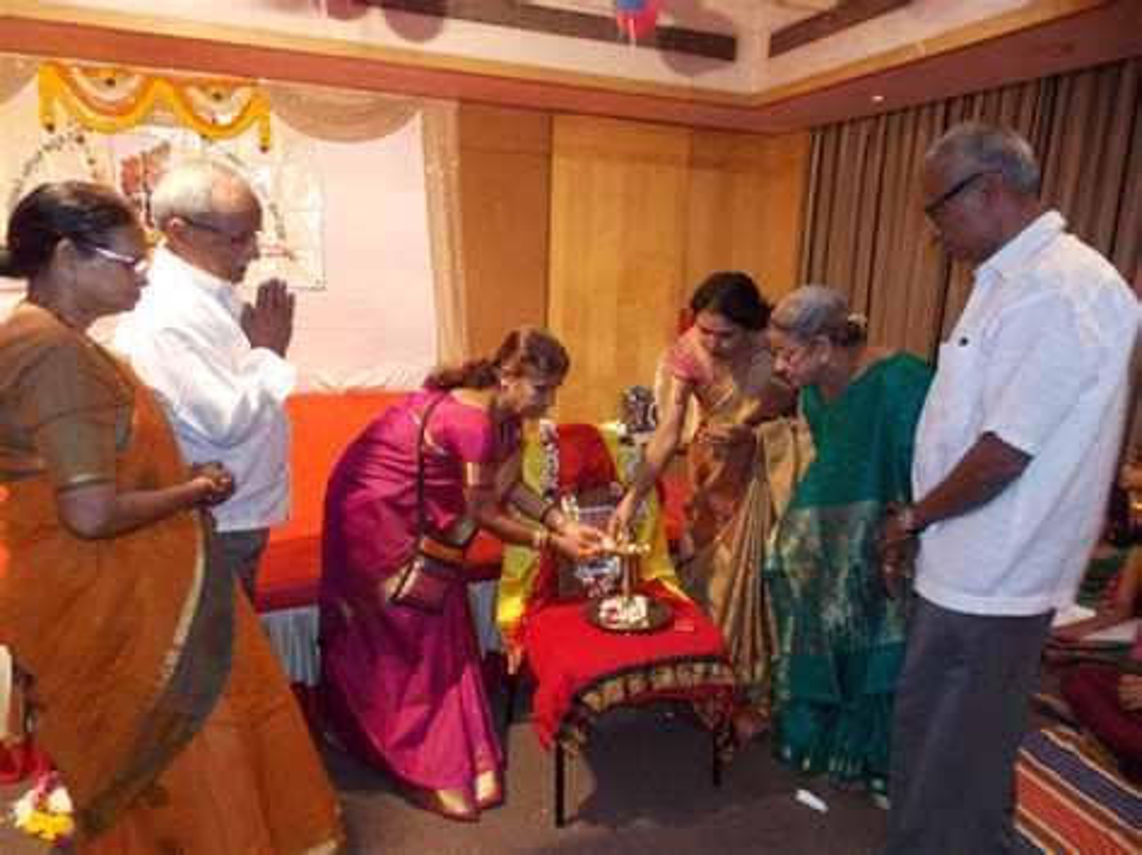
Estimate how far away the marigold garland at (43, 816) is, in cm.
189.1
